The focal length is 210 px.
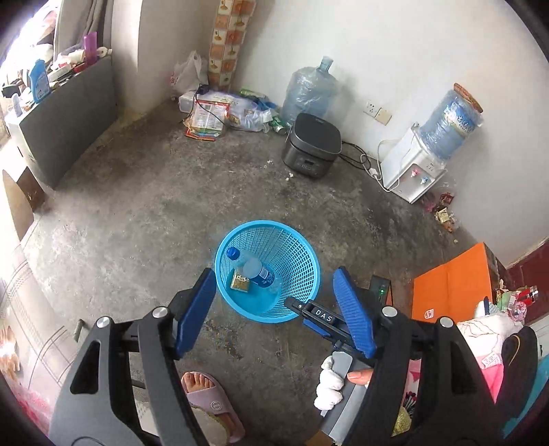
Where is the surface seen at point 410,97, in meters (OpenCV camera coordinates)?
(0.792, -0.705, 0.905)

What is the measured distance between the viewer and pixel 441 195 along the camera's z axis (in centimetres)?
120.5

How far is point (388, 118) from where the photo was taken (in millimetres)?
1067

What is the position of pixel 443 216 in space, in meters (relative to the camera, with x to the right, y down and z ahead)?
(1.246, -0.007, 1.201)

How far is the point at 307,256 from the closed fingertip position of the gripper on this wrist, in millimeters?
418

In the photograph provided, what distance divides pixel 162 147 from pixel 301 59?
0.92 meters

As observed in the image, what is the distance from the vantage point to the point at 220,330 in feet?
1.80

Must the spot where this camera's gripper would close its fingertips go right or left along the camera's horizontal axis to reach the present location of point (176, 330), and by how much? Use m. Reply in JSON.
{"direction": "left", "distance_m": 0.041}

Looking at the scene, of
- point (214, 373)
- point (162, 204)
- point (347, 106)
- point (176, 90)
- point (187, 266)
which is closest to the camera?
point (214, 373)

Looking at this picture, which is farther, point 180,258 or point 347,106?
point 347,106

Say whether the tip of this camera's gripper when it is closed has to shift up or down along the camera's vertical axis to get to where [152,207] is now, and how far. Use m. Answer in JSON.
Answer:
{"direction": "up", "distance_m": 0.071}

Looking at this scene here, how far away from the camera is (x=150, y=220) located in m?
0.66

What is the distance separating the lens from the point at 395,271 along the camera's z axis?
85.7 centimetres

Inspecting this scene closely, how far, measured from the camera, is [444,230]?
1.19 metres

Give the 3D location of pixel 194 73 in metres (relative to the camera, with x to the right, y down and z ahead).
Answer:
(-0.470, -0.827, 0.937)

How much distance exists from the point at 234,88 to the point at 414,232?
1.49 meters

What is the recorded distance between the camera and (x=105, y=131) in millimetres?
786

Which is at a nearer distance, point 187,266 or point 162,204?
point 187,266

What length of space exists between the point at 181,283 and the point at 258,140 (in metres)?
0.78

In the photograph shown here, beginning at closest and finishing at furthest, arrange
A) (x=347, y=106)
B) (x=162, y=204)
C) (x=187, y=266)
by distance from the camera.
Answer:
(x=187, y=266)
(x=162, y=204)
(x=347, y=106)

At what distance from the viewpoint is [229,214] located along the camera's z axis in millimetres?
762

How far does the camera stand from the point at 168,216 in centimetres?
68.6

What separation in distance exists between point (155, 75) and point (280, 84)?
77.1cm

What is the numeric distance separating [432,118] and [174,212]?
134.9 centimetres

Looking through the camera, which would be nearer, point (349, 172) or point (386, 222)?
point (386, 222)

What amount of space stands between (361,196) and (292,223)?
46.4cm

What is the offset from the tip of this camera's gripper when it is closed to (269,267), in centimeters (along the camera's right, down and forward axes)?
(-2.0, 12.8, 55.2)
